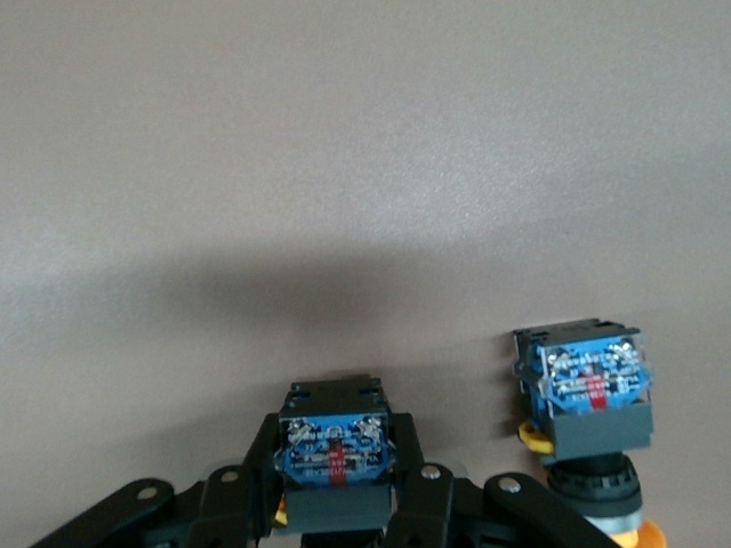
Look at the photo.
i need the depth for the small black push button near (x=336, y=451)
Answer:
13.5 cm
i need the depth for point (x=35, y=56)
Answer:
15.8 cm
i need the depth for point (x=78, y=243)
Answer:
16.4 cm
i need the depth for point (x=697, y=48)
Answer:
15.7 cm
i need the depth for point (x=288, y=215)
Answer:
16.3 cm
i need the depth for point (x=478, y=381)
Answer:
16.7 cm
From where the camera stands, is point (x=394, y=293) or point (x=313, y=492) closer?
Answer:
point (x=313, y=492)
